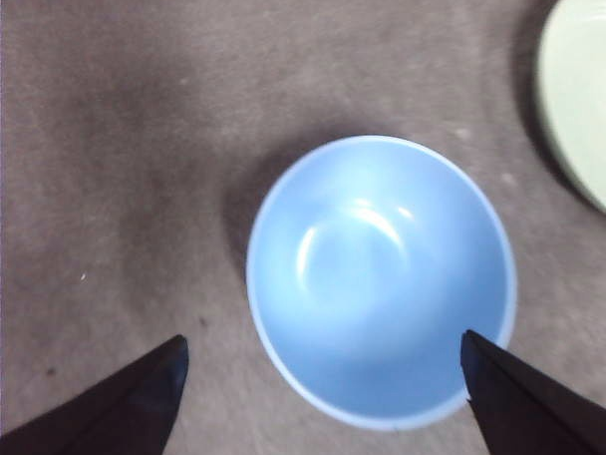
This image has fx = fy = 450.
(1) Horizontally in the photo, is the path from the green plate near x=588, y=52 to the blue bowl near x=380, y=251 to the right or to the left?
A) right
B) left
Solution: B
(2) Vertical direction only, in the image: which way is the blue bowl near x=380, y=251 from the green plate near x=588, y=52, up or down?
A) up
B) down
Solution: B
